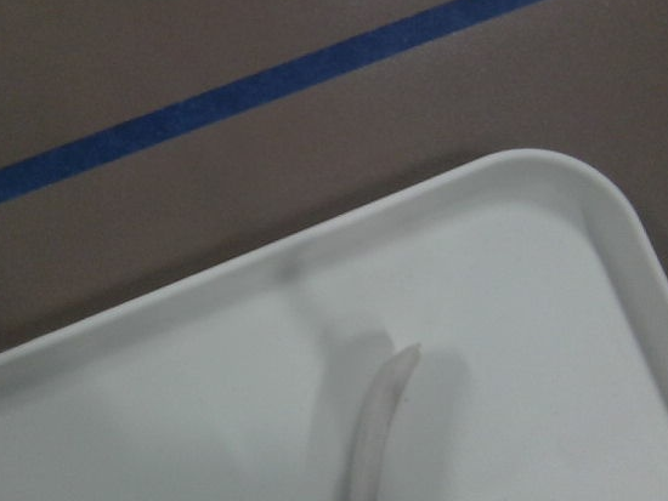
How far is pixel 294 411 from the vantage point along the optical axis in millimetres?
166

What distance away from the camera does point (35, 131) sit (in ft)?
0.561

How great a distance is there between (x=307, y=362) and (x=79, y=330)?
0.065 m

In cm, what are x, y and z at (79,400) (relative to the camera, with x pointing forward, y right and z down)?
(16.2, -7.4, 4.4)

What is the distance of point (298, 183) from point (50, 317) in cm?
8.4

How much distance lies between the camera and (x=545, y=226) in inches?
6.90

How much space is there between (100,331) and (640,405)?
0.528 feet

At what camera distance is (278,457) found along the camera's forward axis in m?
0.165

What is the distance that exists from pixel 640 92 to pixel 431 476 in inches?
5.38

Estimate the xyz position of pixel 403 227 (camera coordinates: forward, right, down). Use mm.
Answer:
(172, 21, -7)

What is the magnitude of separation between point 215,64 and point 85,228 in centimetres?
6.5

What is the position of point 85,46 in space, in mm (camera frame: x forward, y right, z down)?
(174, -78, -64)

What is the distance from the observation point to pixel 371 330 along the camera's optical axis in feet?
0.557

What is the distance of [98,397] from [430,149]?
4.89 inches

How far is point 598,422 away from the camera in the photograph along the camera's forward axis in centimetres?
17.1

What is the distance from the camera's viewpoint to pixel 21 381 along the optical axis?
0.530 feet

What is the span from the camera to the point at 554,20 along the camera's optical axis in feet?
0.603

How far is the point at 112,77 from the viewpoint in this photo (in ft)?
0.571
